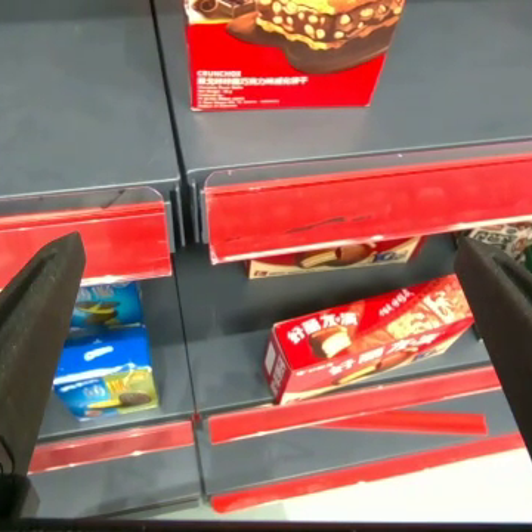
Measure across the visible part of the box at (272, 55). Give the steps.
Physical size ~ 9.8 cm
Endpoints: (188, 55), (384, 55)
Size in the image = 384 - 188 = 196 px
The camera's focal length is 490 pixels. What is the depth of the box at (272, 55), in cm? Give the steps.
Depth = focal length * physical size / size in the image = 490 * 9.8 / 196 = 24.5 cm
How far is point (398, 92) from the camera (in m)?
0.28
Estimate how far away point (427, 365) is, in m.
0.64
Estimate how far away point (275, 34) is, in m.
0.23
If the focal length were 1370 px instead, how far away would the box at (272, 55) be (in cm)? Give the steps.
Depth = focal length * physical size / size in the image = 1370 * 9.8 / 196 = 68.5 cm
